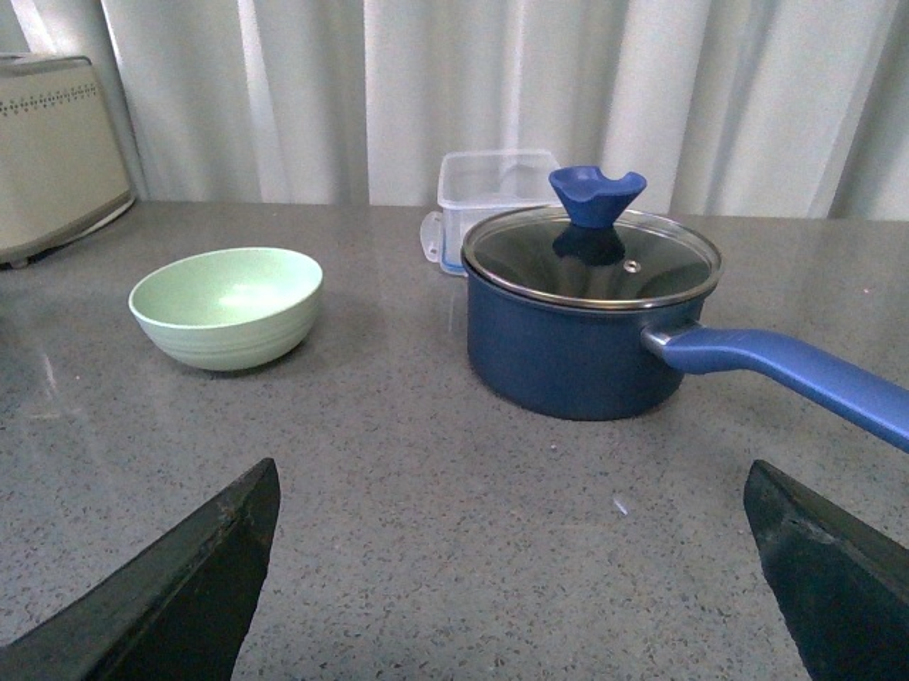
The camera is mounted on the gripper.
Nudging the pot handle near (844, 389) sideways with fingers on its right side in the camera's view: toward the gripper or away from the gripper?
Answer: toward the gripper
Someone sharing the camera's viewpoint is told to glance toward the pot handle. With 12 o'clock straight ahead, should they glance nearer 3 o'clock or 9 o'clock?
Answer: 3 o'clock
